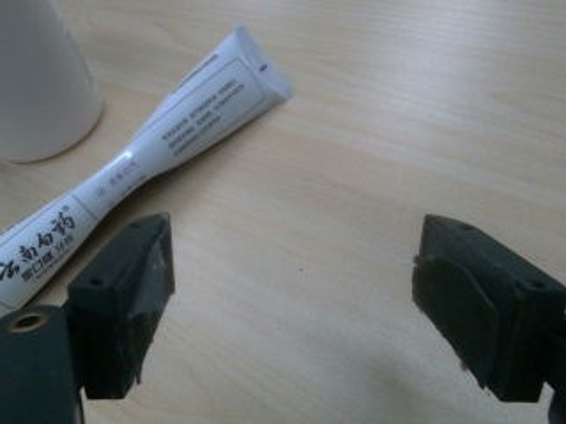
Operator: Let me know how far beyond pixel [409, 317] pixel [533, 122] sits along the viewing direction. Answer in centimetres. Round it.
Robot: My estimate is 5cm.
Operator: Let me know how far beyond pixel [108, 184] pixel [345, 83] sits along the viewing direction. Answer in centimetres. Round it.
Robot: My estimate is 7cm.
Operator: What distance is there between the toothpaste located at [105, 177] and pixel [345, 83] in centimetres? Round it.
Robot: 14cm or so.
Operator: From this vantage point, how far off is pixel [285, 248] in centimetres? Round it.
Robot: I'd estimate 16cm.
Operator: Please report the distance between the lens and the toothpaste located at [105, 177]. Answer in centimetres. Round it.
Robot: That's 15cm.
